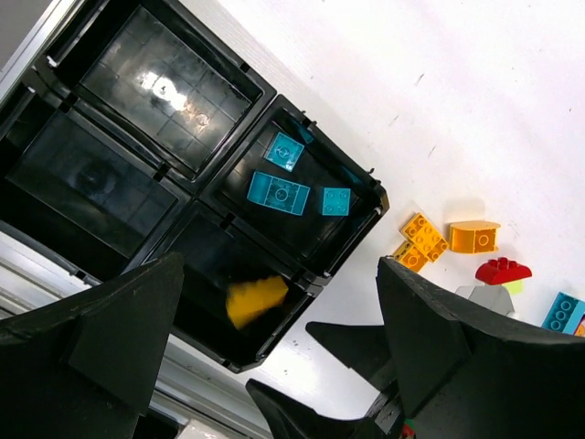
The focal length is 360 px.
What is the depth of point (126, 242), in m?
0.390
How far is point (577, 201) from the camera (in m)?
0.508
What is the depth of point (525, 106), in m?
0.460
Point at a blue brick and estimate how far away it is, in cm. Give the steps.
Position in the image: (335, 197)
Endpoints: (336, 188), (336, 215)
Size in the image = 215 - 188 = 27 px
Actual size ≈ 3.0 cm
Distance from the camera = focal length × actual size / size in the image = 360 × 3.0 / 27 = 40.0 cm
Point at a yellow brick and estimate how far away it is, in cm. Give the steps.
Position in the image: (419, 230)
Endpoints: (416, 247), (434, 229)
Size in the image = √((434 - 416)² + (247 - 229)²) = 25 px
Actual size ≈ 3.1 cm
Distance from the camera = focal length × actual size / size in the image = 360 × 3.1 / 25 = 44.6 cm
